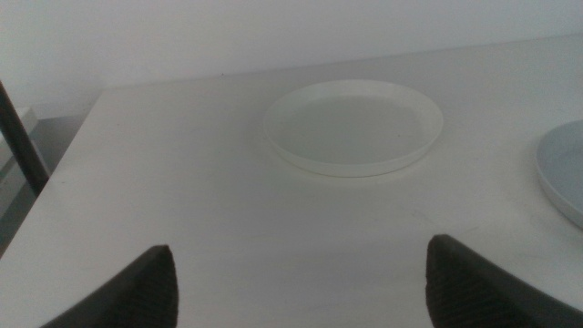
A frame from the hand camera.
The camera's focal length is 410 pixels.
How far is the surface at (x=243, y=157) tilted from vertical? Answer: 90°
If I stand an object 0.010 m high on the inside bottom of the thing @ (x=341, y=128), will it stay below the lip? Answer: Yes
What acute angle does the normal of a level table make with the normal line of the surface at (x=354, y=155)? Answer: 1°
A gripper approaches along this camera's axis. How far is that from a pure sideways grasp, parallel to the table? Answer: 34°
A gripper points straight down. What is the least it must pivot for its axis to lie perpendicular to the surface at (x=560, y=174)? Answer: 2°
